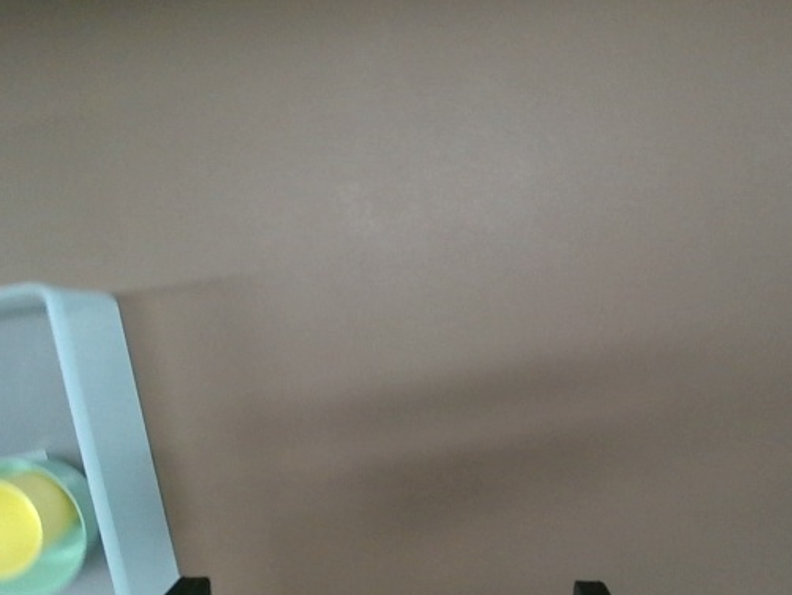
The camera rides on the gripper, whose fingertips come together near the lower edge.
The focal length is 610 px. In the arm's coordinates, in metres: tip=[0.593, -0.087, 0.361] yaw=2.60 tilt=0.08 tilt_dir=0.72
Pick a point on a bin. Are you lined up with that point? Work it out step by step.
Bin: pixel (101, 422)
Where the gripper would land: (432, 362)
Offset right in the picture ≈ -0.238 m
Offset up in the picture ≈ -0.024 m
Picture right, in the arm's axes = (cos(yaw), sin(yaw)) = (cos(2.60), sin(2.60)) = (-0.857, 0.516)
Picture up, in the arm's axes = (-sin(yaw), cos(yaw)) = (-0.516, -0.857)
Move = offset right × picture right + offset up × picture up = -0.238 × (-0.857, 0.516) + (-0.024) × (-0.516, -0.857) = (0.216, -0.102) m
Goal = tip + move = (0.593, -0.087) + (0.216, -0.102) = (0.809, -0.189) m
Length of the move = √(0.216² + (-0.102)²) = 0.239 m
Lined up (within 0.02 m)? 0.239 ≥ 0.02, so no
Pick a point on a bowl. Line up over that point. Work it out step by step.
Bowl: pixel (70, 540)
Where the gripper would land: (432, 362)
Offset right in the picture ≈ -0.298 m
Offset up in the picture ≈ -0.134 m
Picture right, in the arm's axes = (cos(yaw), sin(yaw)) = (cos(2.60), sin(2.60)) = (-0.857, 0.516)
Picture up, in the arm's axes = (-sin(yaw), cos(yaw)) = (-0.516, -0.857)
Move = offset right × picture right + offset up × picture up = -0.298 × (-0.857, 0.516) + (-0.134) × (-0.516, -0.857) = (0.325, -0.039) m
Goal = tip + move = (0.593, -0.087) + (0.325, -0.039) = (0.918, -0.126) m
Length of the move = √(0.325² + (-0.039)²) = 0.327 m
Lined up before the move (within 0.02 m)? 0.327 ≥ 0.02, so no
